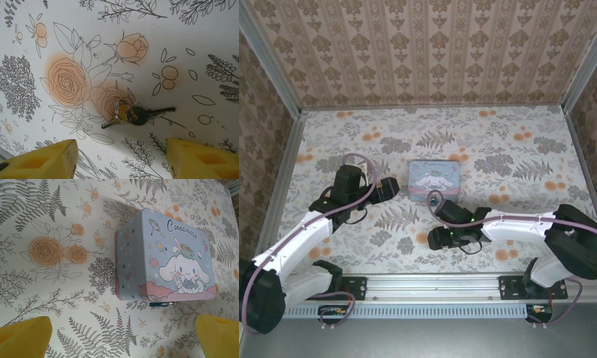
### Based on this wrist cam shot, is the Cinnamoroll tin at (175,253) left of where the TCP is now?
no

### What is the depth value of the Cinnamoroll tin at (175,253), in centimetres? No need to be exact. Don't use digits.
twenty-two centimetres

